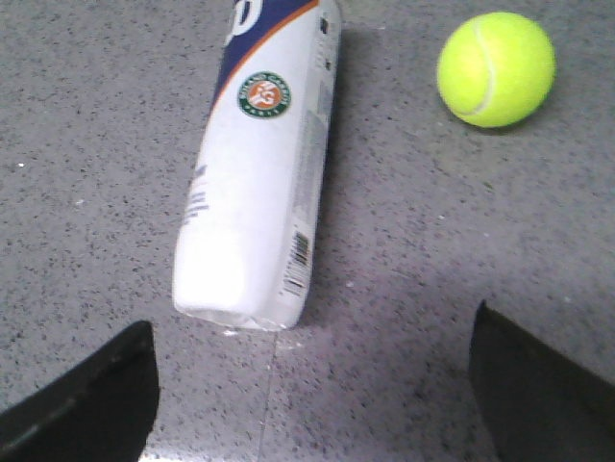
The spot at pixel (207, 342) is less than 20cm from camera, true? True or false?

false

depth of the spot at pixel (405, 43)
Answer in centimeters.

34.6cm

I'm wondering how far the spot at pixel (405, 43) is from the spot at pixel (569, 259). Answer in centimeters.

18.5cm

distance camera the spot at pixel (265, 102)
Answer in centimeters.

25.6cm

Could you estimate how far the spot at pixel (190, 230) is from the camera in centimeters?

23.8cm

